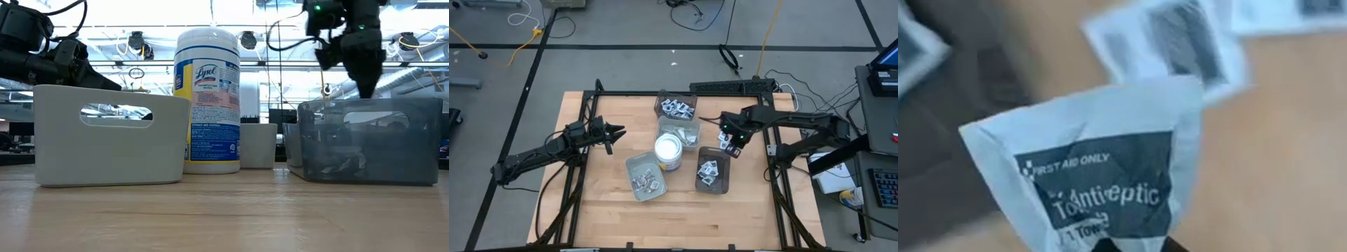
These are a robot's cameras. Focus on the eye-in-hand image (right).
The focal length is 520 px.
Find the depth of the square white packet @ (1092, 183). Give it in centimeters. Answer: 10.2 cm
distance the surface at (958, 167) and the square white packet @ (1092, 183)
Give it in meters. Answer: 0.141 m
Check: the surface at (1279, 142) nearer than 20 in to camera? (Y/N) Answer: Y
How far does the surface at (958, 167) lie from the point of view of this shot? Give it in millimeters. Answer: 226 mm
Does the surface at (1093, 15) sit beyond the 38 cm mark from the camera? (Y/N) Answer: N
